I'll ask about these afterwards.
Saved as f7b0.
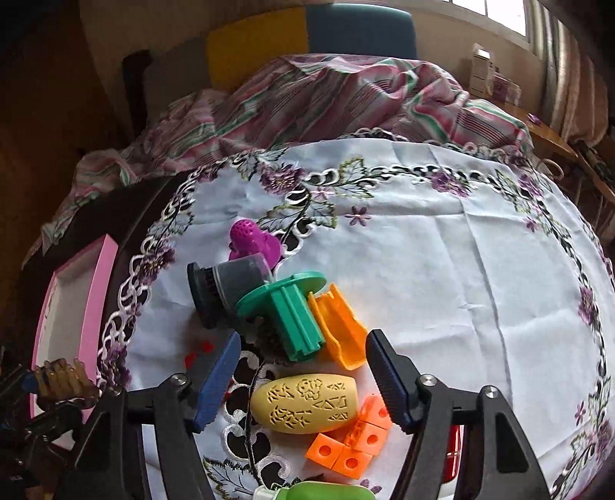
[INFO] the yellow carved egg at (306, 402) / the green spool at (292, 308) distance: 6.7 cm
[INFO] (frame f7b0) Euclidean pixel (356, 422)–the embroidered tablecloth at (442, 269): 16.1 cm
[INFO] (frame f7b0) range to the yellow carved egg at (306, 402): 13.5 cm
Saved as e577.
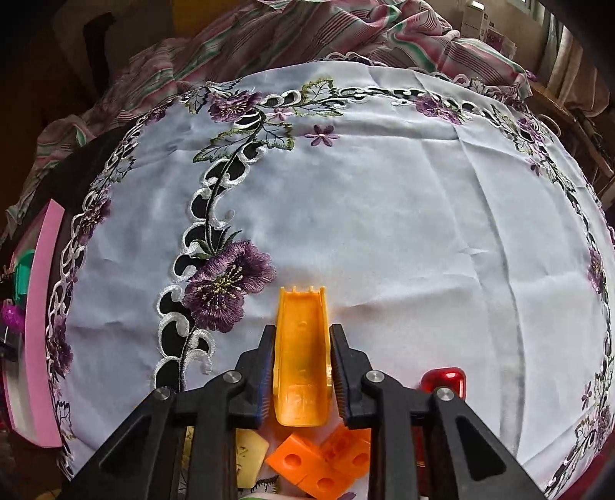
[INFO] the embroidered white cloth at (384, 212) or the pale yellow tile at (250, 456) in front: The pale yellow tile
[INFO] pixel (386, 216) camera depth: 14.9 cm
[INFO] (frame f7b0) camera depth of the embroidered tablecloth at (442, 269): 20.4 cm
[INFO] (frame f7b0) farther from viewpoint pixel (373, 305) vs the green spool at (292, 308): Pixel (373, 305)
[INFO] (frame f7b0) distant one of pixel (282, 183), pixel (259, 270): Pixel (282, 183)
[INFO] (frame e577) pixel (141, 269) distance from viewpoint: 14.9 cm
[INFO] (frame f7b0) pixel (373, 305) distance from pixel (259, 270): 10.1 cm
